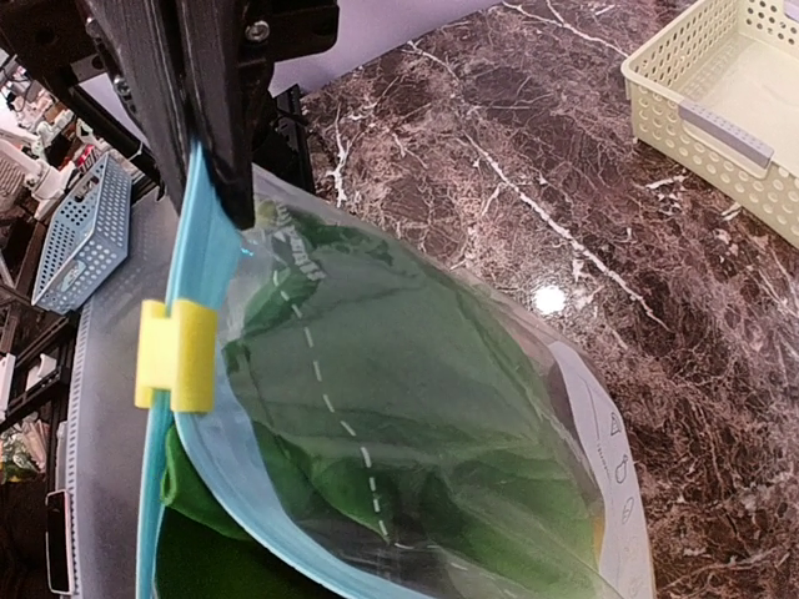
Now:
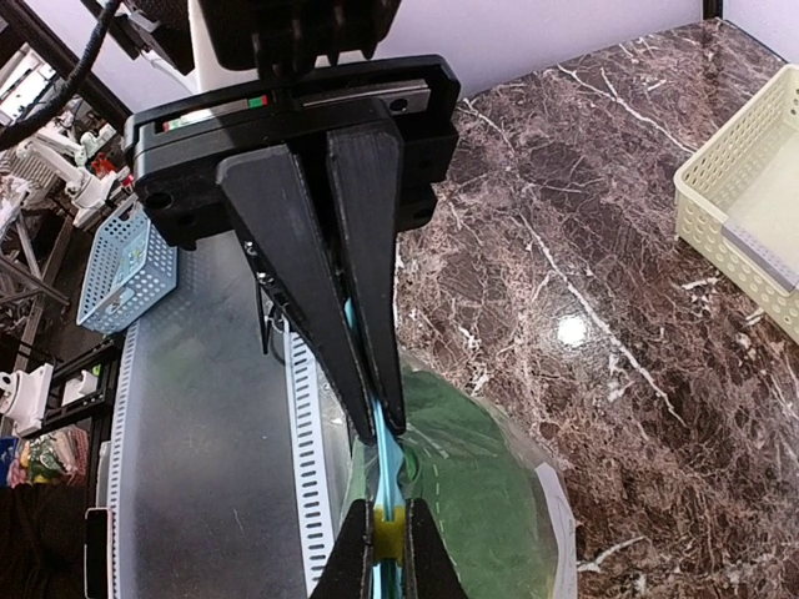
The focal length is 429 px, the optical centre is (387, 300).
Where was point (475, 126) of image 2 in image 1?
[418, 63]
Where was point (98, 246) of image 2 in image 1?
[54, 229]
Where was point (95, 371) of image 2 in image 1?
[54, 354]
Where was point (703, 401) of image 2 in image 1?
[685, 301]
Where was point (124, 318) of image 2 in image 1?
[78, 295]
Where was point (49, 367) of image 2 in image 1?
[11, 357]
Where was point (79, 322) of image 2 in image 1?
[34, 302]
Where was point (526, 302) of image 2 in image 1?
[475, 216]
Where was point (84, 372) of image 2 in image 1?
[42, 356]
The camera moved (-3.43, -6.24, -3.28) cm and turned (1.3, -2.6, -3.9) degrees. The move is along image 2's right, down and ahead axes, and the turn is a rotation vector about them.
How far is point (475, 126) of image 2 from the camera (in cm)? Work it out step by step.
Match in image 1: (418, 63)
Lens distortion: too large to triangulate
Estimated depth ≈ 56.0 cm
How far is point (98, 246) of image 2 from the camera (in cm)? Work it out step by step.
Match in image 1: (54, 229)
Lens distortion: too large to triangulate
Estimated depth ≈ 77.4 cm
